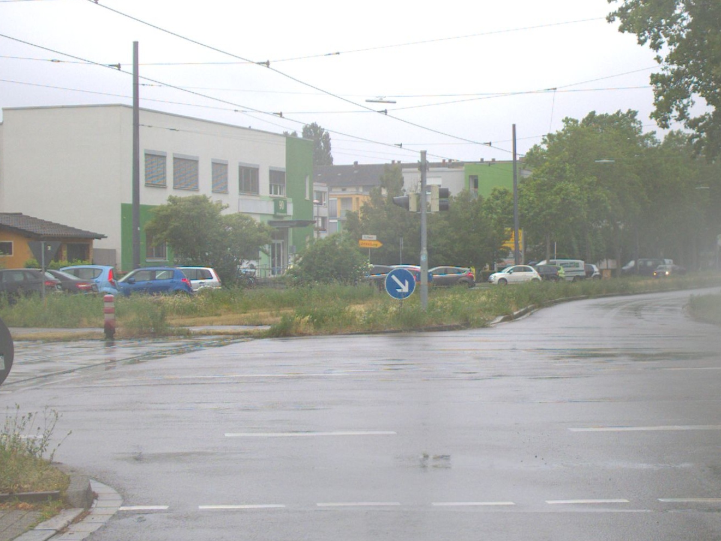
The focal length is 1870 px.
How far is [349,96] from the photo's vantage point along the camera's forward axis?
36.0 meters

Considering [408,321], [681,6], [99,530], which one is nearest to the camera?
[99,530]

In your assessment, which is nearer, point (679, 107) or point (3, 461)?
point (3, 461)

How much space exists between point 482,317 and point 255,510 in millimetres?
27071

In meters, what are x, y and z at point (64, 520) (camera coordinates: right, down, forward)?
(-1.67, 1.40, 10.57)

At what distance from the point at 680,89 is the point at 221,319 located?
1897 centimetres

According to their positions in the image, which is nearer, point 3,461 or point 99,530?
point 99,530

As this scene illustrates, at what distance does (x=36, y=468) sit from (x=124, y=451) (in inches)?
97.5

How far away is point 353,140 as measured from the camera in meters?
36.1

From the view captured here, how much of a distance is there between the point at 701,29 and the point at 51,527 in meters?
42.6

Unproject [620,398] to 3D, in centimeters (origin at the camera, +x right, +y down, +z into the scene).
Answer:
(265, 129, 1902)

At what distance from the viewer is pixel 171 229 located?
3085 inches

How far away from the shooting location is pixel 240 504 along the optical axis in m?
11.4

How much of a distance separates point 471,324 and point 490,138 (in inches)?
143

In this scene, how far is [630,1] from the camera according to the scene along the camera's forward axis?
54853 millimetres

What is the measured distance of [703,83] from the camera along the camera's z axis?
187ft

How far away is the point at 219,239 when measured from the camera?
7830cm

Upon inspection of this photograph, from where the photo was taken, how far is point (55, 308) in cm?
4187

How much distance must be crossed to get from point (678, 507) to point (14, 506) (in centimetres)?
393

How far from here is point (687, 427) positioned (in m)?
16.4

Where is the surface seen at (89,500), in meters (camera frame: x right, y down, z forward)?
(-1.58, 1.33, 10.90)

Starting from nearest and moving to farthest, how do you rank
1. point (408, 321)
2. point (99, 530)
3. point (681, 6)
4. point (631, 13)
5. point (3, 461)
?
point (99, 530) → point (3, 461) → point (408, 321) → point (681, 6) → point (631, 13)

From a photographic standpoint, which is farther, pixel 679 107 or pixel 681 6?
pixel 679 107
